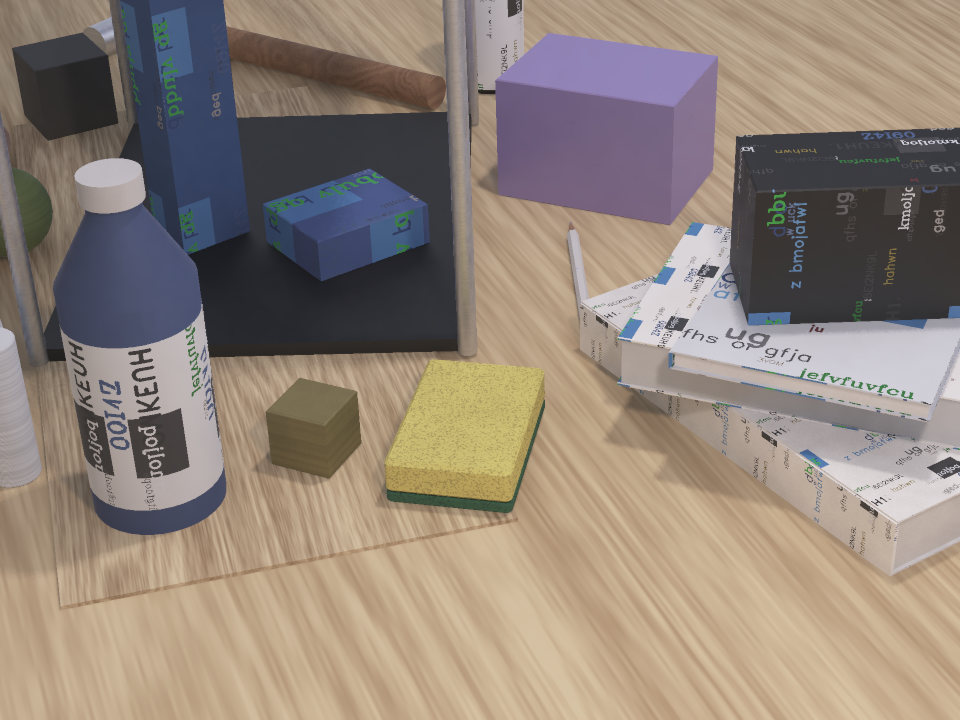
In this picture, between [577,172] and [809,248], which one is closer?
[809,248]

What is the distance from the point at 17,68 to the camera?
124.6 cm

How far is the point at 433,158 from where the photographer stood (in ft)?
3.83

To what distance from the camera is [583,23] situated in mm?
1404

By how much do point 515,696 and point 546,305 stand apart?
335mm

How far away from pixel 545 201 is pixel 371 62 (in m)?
0.23

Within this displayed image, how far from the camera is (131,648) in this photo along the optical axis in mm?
763

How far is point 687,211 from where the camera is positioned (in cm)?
111.0

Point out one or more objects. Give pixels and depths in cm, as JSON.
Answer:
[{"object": "bottle", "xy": [138, 360], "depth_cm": 77.7}, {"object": "cube", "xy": [65, 86], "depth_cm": 121.9}]

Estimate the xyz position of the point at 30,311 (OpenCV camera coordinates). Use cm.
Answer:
(-25.2, -2.7, 94.7)

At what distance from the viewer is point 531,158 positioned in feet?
3.65

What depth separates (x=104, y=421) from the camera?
31.38 inches

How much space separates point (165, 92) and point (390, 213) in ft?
0.50

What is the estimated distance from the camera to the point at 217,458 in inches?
32.99

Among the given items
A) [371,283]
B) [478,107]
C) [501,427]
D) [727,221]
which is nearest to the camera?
[501,427]

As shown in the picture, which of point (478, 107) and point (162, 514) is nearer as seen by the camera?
point (162, 514)

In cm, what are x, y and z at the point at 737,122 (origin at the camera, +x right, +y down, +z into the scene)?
(18.7, -17.2, 122.7)

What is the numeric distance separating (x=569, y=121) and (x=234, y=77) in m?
0.35
